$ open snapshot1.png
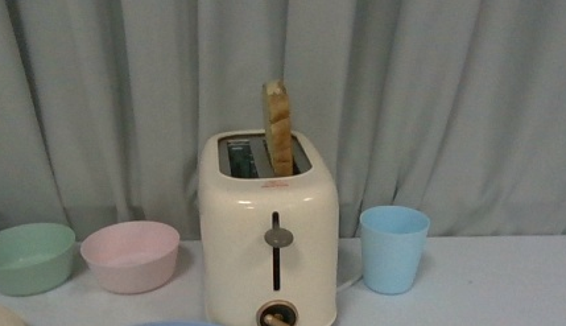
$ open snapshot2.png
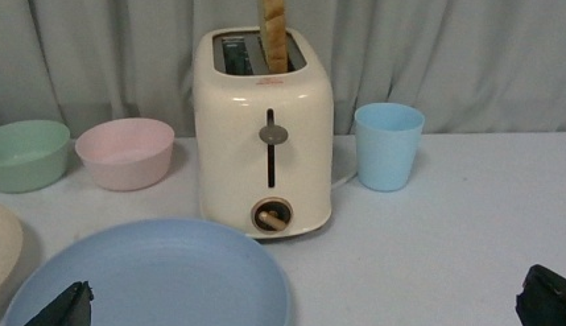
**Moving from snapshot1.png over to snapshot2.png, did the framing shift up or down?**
Down.

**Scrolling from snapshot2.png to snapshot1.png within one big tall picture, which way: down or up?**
Up.

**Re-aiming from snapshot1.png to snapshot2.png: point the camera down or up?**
Down.

